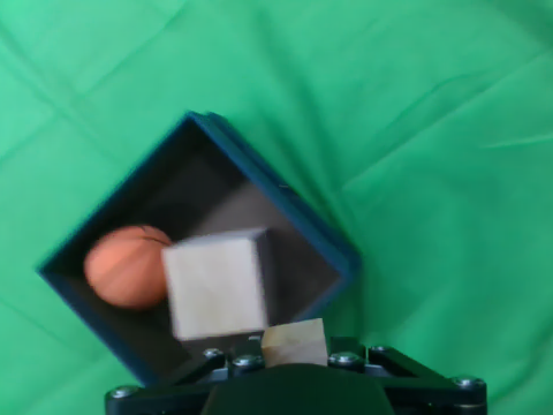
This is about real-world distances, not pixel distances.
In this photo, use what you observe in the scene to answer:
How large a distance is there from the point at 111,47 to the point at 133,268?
0.170 meters

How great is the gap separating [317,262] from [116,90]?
19.9 cm

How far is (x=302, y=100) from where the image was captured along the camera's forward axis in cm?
38.1

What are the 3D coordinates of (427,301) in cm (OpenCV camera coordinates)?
(11.2, 6.9, 38.1)

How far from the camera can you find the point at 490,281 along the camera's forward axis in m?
0.372

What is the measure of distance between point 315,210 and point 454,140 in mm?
113

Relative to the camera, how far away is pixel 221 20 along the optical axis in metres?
0.385

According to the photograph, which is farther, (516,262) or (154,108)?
(154,108)

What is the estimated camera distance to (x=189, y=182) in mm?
396

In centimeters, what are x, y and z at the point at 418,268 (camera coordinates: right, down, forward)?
(10.5, 4.5, 38.0)

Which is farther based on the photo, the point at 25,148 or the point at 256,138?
the point at 25,148

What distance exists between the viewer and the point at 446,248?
1.231 feet

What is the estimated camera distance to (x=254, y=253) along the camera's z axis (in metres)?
0.333

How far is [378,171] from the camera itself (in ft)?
1.240

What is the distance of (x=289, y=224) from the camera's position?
0.388 meters

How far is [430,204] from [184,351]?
21.6 centimetres

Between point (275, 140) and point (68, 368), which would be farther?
point (68, 368)
